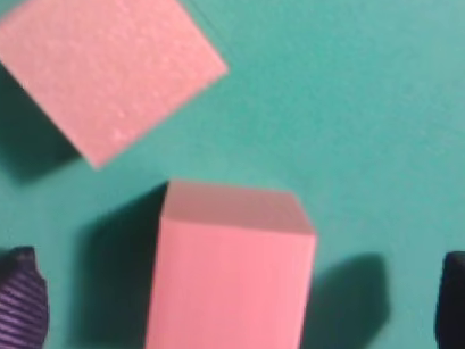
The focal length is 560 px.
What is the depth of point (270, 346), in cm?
10.7
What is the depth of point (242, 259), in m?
0.104
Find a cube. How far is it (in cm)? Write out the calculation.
Location: (235, 250)
Edge pixels: (155, 273), (308, 291)
Apparent size = sqrt((308 - 155)^2 + (291 - 273)^2) = 154 px
Real size ≈ 2.9 cm
Distance from the camera = focal length * real size / apparent size = 560 * 2.9 / 154 = 10.5 cm
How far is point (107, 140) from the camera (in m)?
0.098
